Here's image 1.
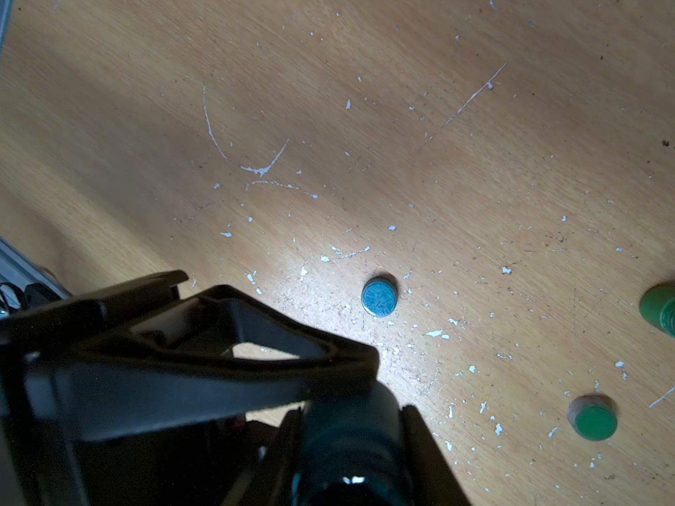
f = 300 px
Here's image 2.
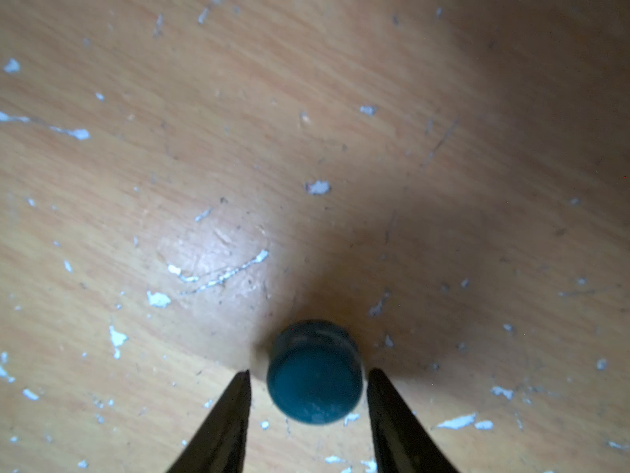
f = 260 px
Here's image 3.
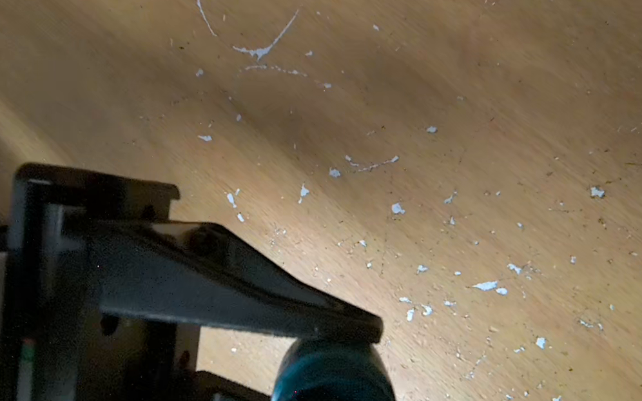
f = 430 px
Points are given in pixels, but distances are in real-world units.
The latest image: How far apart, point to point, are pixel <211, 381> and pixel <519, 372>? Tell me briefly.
20.8 centimeters
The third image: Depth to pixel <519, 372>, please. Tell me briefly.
Close to 27.2 centimeters.
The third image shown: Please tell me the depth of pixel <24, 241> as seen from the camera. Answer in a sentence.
It's 11.5 centimeters away.
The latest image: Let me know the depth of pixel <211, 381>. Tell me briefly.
Close to 15.5 centimeters.
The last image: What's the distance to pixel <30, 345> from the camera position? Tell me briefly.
11.1 centimeters from the camera.
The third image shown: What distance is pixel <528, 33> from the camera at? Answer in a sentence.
I'd say 27.3 centimeters.
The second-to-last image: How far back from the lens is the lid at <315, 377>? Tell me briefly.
Approximately 8.4 centimeters.
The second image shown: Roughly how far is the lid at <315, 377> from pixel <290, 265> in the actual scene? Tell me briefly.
Just about 3.4 centimeters.
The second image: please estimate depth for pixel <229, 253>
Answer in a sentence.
It's roughly 8.9 centimeters from the lens.
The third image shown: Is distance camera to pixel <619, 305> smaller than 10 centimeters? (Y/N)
N.
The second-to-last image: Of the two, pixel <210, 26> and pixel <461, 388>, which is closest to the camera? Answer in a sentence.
Pixel <210, 26> is closest.
